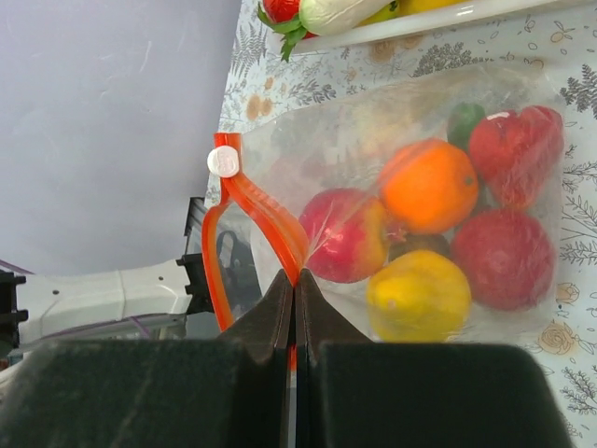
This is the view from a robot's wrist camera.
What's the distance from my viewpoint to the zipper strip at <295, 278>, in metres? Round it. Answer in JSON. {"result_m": 0.13}
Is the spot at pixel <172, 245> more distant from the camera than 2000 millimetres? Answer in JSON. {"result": false}
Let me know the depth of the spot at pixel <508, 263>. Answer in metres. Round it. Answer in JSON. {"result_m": 0.24}
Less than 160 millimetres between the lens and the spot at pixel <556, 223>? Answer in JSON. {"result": false}
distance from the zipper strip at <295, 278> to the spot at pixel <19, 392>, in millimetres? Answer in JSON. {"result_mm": 98}
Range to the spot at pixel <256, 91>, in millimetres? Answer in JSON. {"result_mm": 644}
